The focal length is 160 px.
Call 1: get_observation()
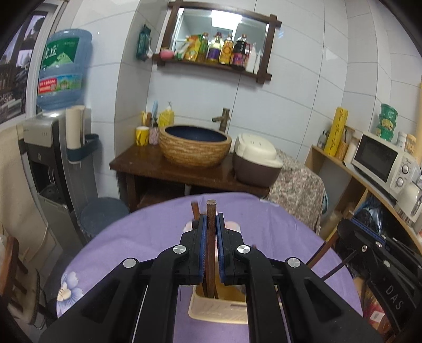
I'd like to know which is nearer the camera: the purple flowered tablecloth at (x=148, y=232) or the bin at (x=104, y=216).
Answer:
The purple flowered tablecloth, by the look of it.
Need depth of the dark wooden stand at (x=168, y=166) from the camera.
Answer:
Maybe 0.750 metres.
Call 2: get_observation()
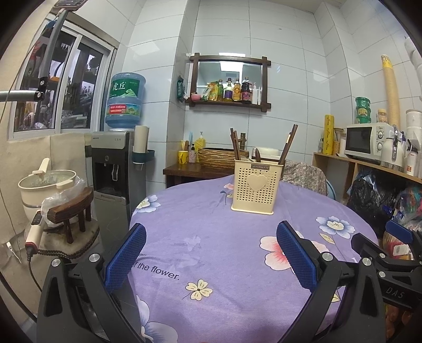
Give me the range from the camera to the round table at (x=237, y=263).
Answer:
0.256 metres from the camera.
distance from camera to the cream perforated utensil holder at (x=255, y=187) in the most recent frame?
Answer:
The cream perforated utensil holder at (x=255, y=187) in the most recent frame sits about 0.453 metres away.
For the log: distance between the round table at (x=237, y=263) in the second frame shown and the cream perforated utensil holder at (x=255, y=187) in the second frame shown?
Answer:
Somewhere around 0.246 metres.
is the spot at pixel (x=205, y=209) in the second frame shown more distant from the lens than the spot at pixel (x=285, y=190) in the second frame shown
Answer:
no
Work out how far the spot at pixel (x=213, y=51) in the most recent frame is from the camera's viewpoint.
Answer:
Roughly 1.251 metres.
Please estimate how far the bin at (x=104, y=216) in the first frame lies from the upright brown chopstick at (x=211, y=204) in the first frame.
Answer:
About 0.805 metres apart.
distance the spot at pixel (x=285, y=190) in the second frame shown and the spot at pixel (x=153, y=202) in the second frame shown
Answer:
0.555 metres
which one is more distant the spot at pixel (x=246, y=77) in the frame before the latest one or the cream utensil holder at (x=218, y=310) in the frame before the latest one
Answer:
The more distant is the spot at pixel (x=246, y=77) in the frame before the latest one.
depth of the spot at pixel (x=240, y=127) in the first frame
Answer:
Roughly 1.061 metres.
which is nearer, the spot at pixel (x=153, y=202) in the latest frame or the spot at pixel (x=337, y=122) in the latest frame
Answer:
The nearer one is the spot at pixel (x=153, y=202) in the latest frame.
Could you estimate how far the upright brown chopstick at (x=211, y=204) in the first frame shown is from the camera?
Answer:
Maybe 0.120 metres.
